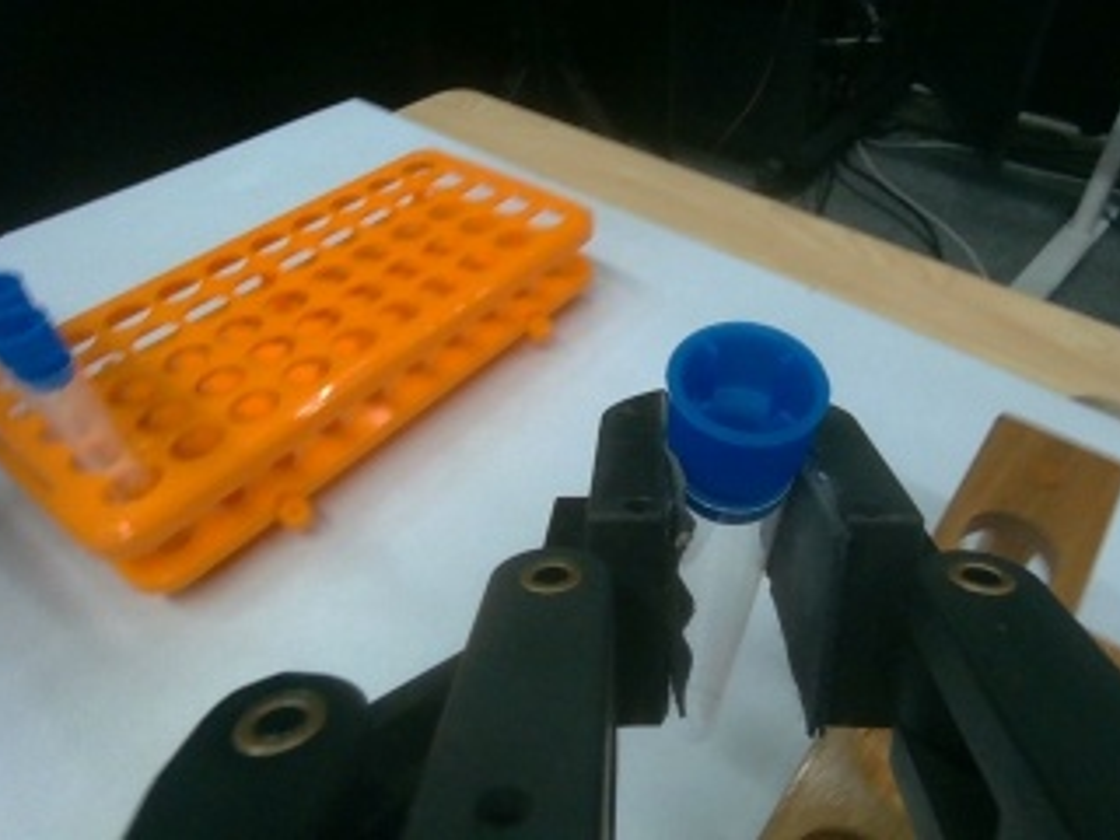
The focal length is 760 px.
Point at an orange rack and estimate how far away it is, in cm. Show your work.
Location: (278, 351)
Edge pixels: (36, 497), (589, 225)
Size in the image = √((589 − 36)² + (497 − 225)²) = 616 px
Physical size ≈ 23.5 cm
Depth = focal length × physical size / size in the image = 760 × 23.5 / 616 = 29.0 cm
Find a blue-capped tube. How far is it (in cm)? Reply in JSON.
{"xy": [747, 379], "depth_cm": 8.8}
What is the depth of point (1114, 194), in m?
1.68
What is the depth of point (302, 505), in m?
0.28
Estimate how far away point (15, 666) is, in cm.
25.2
